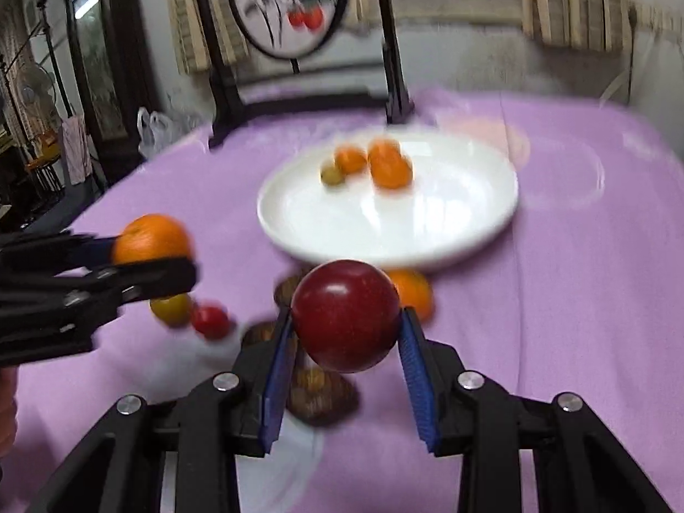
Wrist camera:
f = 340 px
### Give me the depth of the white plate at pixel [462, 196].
Approximately 33.0 centimeters.

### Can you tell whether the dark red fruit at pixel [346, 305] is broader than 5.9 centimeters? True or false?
False.

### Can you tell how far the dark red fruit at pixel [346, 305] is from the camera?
Approximately 10.2 centimeters.

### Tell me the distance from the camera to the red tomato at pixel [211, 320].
Approximately 23.6 centimeters.

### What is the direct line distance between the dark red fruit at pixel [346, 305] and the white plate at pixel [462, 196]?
Approximately 26.2 centimeters.

